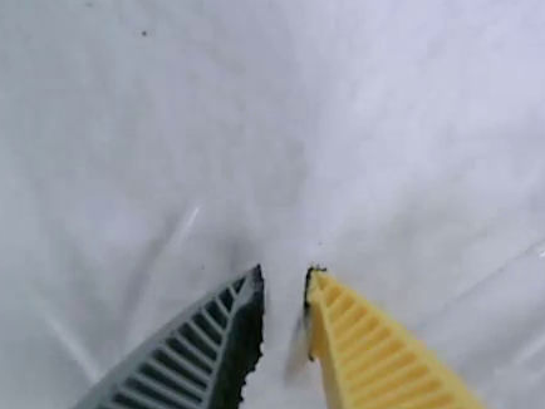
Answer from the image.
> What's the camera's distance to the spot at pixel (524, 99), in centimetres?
approx. 12.9 centimetres
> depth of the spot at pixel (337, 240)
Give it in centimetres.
approx. 13.4 centimetres
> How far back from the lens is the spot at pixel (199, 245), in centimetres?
approx. 13.3 centimetres
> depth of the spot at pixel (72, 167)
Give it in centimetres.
approx. 12.9 centimetres
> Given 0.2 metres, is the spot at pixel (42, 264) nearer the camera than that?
yes
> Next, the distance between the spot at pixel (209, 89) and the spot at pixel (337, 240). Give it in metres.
approx. 0.045 metres
